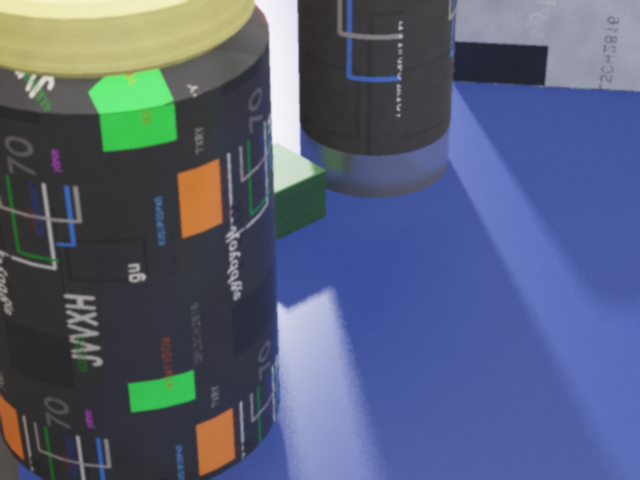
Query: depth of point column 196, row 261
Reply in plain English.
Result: The scene depth at point column 196, row 261 is 0.284 m.
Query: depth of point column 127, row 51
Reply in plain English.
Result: The scene depth at point column 127, row 51 is 0.256 m.
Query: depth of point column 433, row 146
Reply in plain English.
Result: The scene depth at point column 433, row 146 is 0.426 m.
